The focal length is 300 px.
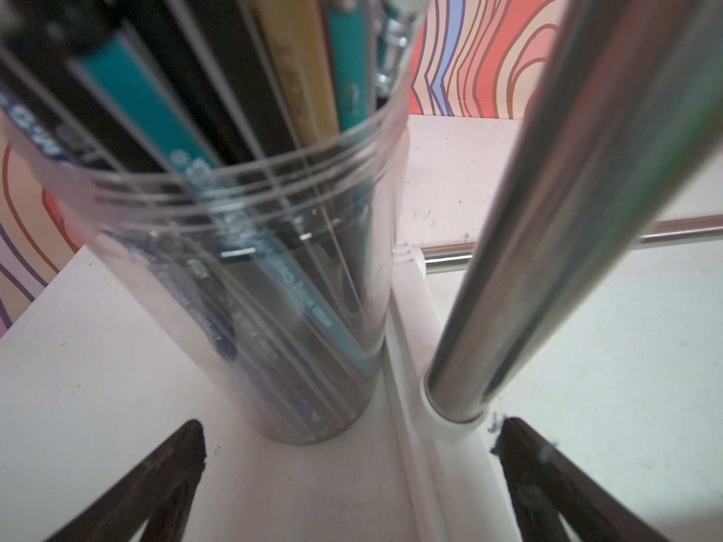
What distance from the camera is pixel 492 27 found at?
34.2cm

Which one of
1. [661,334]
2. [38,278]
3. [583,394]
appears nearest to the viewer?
[583,394]

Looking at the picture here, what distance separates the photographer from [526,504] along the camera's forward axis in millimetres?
85

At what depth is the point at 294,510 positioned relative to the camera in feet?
0.452

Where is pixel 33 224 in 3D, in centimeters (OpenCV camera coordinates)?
(-27.3, -3.6, 24.2)

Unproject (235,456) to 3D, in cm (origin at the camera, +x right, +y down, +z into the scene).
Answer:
(-6.3, 8.7, 15.1)

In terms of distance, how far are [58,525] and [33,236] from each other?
0.221 meters

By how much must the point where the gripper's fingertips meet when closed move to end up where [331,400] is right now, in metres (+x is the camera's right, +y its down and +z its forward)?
(-0.009, 0.001, 0.029)

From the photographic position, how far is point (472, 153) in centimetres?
32.6

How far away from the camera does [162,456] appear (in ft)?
0.248

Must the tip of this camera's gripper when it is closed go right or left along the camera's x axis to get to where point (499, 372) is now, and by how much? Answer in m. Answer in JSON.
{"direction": "right", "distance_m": 0.040}

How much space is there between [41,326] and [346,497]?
0.220 m

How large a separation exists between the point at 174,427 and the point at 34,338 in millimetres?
121

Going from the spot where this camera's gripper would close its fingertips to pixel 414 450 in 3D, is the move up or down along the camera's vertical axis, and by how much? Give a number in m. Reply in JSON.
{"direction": "down", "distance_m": 0.023}

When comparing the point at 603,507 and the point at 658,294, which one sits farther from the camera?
the point at 658,294

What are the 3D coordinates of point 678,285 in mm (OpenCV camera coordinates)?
(223, 9, 220)

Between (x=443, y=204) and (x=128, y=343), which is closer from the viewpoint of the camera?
(x=128, y=343)

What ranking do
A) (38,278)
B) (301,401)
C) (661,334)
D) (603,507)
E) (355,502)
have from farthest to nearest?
(38,278) → (661,334) → (355,502) → (301,401) → (603,507)

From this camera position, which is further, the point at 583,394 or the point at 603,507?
the point at 583,394

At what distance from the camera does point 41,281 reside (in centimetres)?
25.0

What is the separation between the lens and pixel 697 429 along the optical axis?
0.533 feet

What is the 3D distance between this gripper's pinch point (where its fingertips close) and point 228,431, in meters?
0.095

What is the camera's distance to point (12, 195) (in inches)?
8.92

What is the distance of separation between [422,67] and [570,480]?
411 mm

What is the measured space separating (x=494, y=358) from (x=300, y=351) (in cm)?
5.4

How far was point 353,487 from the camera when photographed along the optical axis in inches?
5.65

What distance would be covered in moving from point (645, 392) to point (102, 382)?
0.308 meters
